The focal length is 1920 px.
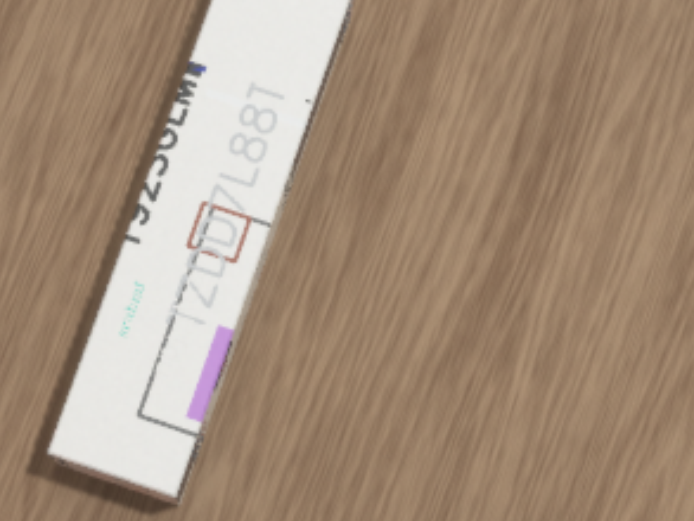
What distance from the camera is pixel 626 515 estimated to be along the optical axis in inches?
25.97

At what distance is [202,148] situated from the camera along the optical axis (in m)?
0.640

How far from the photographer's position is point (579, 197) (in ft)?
2.236

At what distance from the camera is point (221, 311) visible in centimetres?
62.9

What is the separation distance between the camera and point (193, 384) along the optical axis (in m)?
0.624

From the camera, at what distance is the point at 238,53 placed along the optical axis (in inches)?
25.48
